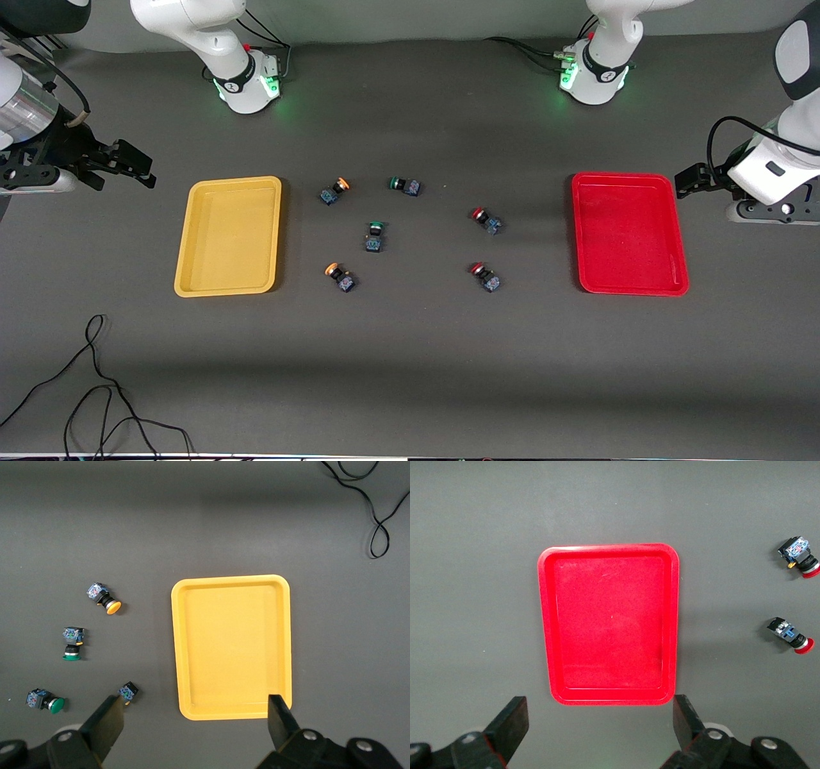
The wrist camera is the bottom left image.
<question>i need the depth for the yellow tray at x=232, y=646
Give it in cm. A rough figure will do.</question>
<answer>~60 cm</answer>
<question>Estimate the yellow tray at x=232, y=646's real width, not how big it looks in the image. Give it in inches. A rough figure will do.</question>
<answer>~10 in</answer>
